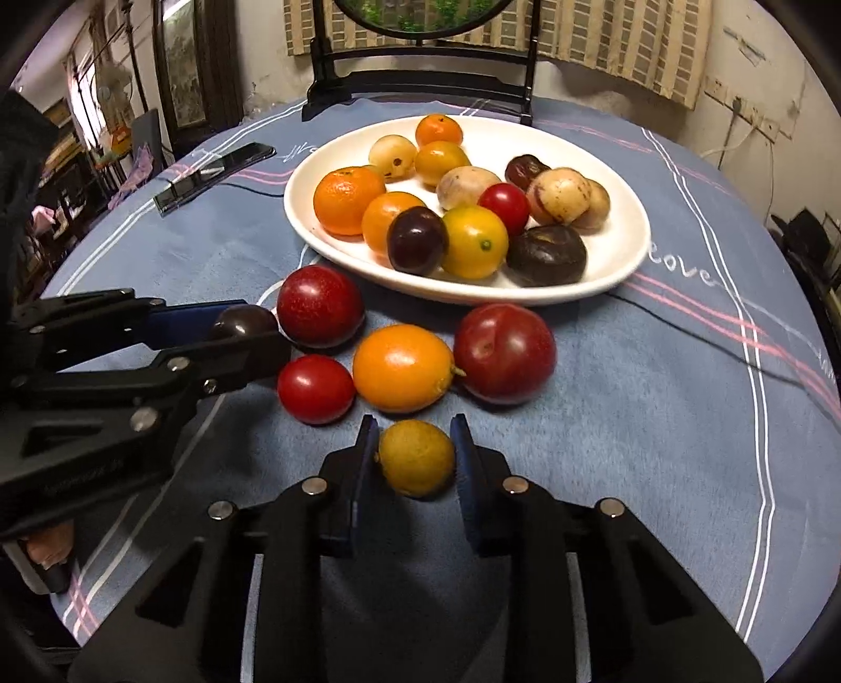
Before I do anything, I need to know how wide the small red tomato at (316,390) is.
Options: 0.029 m | 0.017 m

0.029 m

The small red tomato at (316,390) — depth?
Options: 0.116 m | 0.243 m

0.116 m

So how far away from us is the black phone at (188,188) in this picture?
Options: 0.433 m | 0.697 m | 0.269 m

0.269 m

